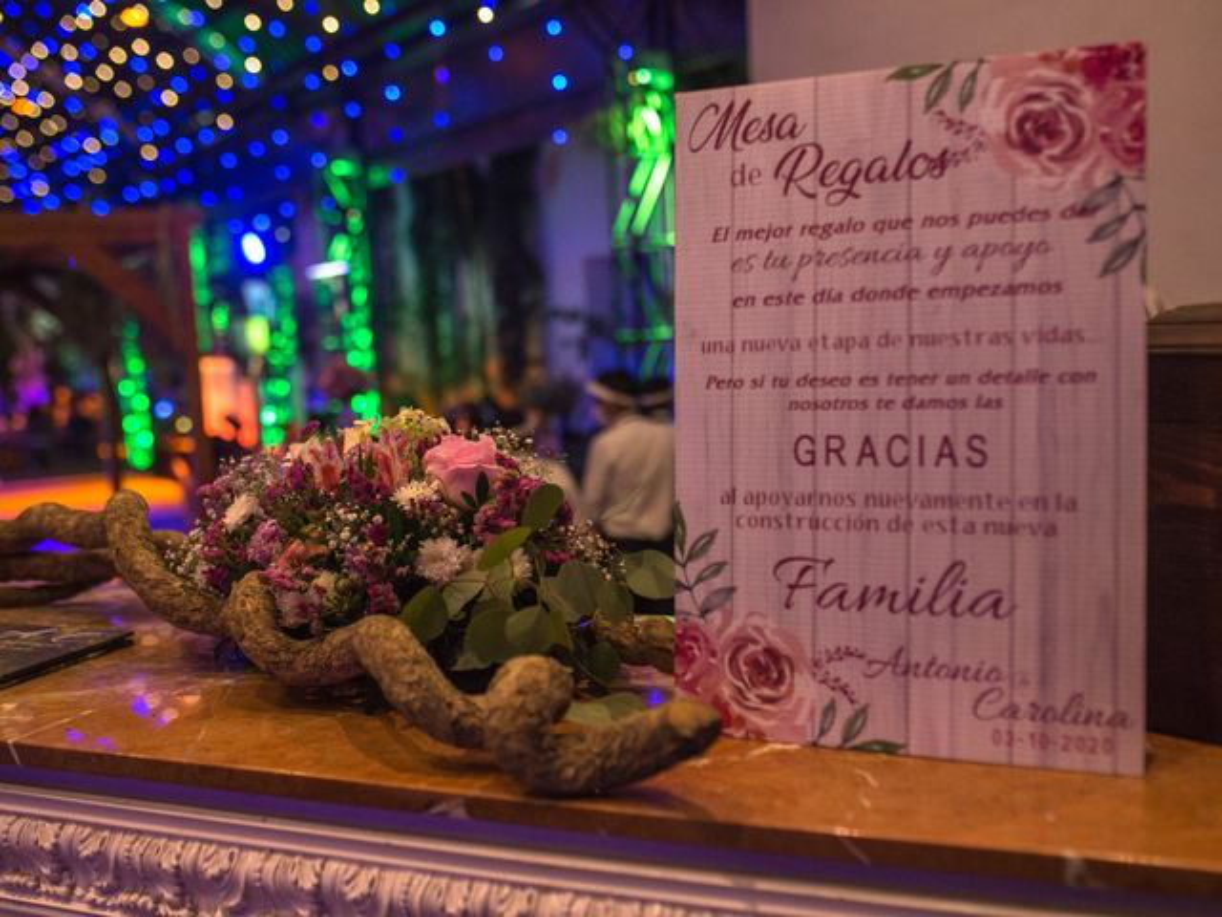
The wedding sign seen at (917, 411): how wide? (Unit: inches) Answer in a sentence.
Edge to edge, the wedding sign seen at (917, 411) spans 11.0 in.
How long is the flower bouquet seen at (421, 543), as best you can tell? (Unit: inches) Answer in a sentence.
The overall length of the flower bouquet seen at (421, 543) works out to 13.4 in.
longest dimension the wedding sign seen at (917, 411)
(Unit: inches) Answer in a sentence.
The real-world length of the wedding sign seen at (917, 411) comes to approximately 16.4 in.
